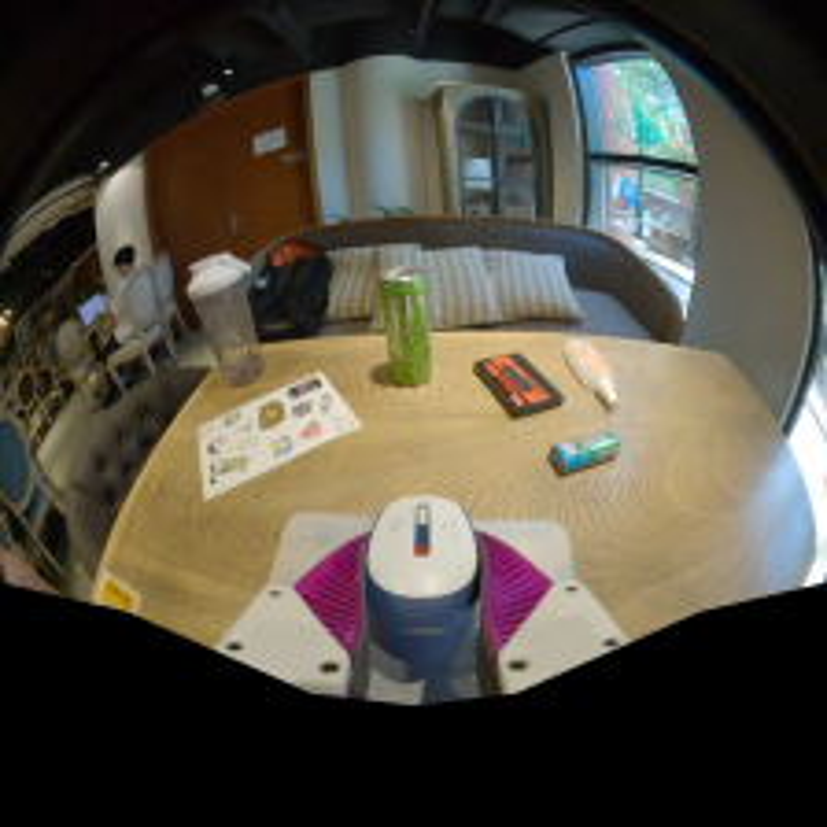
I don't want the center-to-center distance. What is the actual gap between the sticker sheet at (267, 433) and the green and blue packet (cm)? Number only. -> 22
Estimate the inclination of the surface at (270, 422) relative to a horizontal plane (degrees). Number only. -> 0
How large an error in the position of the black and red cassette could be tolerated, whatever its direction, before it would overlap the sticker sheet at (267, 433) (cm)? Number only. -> 17
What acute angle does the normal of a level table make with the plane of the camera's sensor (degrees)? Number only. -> 41
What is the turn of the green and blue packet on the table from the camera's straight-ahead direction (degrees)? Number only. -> 83
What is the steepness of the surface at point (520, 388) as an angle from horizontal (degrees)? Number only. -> 1
